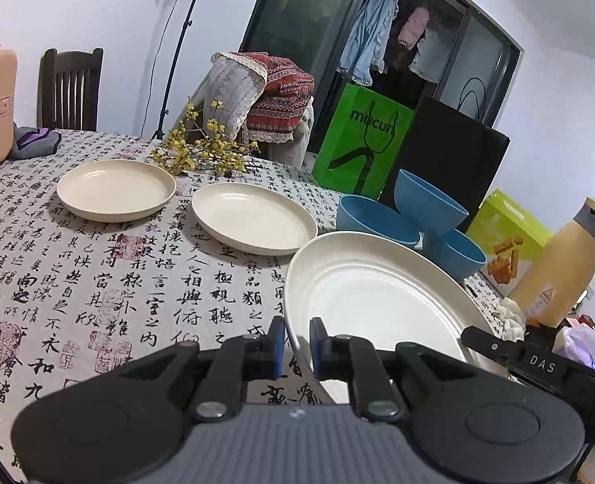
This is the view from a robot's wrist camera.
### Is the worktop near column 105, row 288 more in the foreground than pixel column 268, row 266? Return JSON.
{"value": true}

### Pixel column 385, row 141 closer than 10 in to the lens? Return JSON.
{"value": false}

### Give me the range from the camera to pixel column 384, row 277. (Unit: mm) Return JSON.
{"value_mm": 242}

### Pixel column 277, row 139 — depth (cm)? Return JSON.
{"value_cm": 121.2}

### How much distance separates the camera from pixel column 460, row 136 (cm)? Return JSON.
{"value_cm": 64.9}

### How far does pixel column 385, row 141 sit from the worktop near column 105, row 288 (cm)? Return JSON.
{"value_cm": 69.1}

